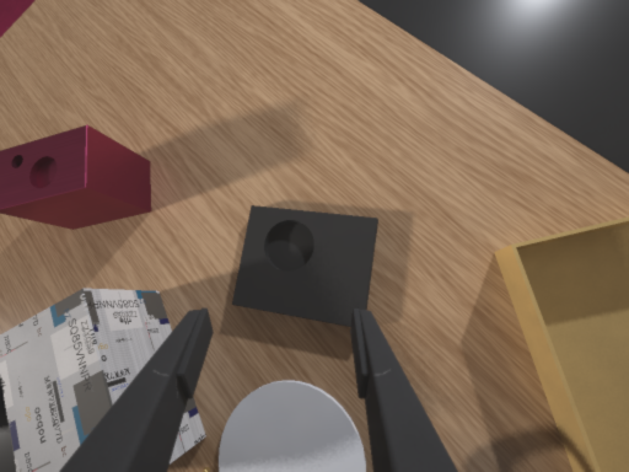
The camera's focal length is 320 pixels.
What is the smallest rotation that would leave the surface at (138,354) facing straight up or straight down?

90 degrees.

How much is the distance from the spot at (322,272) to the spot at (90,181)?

0.15 m.

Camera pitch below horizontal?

73 degrees.

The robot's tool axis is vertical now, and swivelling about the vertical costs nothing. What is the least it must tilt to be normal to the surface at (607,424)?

0 degrees.

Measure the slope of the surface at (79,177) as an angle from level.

1 degree.

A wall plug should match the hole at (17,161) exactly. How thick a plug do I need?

0.01 m.

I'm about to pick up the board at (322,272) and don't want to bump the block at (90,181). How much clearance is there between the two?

0.08 m.

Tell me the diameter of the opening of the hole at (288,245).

0.03 m.

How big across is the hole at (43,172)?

0.02 m.

